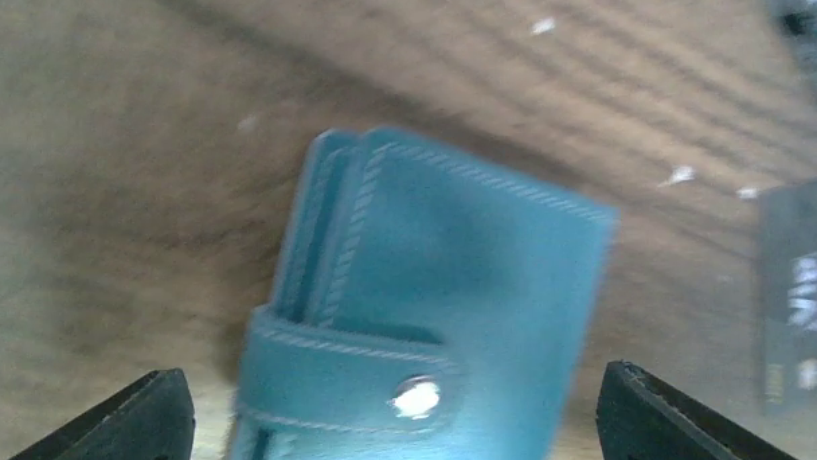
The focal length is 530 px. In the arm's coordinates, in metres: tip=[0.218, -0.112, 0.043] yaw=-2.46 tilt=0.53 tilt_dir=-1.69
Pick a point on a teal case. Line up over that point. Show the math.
Teal case: pixel (427, 284)
Going straight down, the gripper lands at: (368, 370)
Error right in the image: about 0.014 m
Error up in the image: about 0.017 m
Image right, in the arm's axes = (cos(yaw), sin(yaw)) = (cos(-2.46), sin(-2.46)) = (-0.777, -0.630)
Image up, in the arm's axes = (-sin(yaw), cos(yaw)) = (0.630, -0.777)
Move = error right * image right + error up * image up = 0.014 * (-0.777, -0.630) + 0.017 * (0.630, -0.777) = (0.000, -0.022) m
Goal = tip + move = (0.218, -0.112) + (0.000, -0.022) = (0.218, -0.134) m
Distance to move = sqrt(0.000^2 + (-0.022)^2) = 0.022 m
Lined up already (within 0.02 m)? 0.022 >= 0.02, so no
